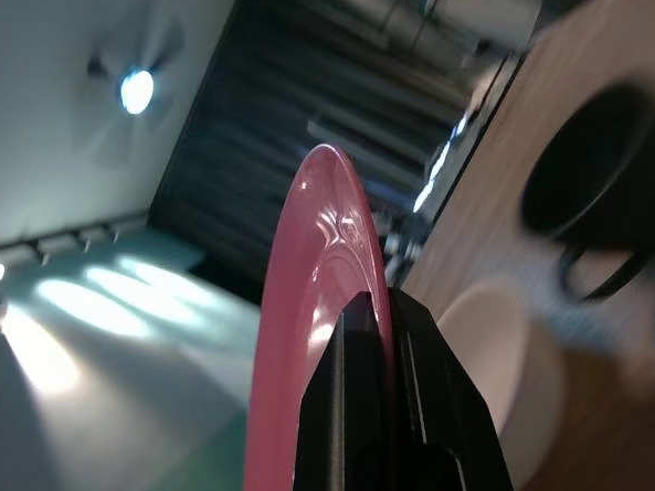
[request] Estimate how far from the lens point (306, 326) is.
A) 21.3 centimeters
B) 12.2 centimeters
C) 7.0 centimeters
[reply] A
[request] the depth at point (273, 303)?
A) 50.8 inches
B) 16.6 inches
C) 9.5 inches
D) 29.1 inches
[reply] C
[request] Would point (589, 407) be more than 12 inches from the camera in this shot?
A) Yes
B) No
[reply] B
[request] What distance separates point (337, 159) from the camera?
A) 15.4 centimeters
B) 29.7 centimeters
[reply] A
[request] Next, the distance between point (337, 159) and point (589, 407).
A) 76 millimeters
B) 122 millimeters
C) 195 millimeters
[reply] C
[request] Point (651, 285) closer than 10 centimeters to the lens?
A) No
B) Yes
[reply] A
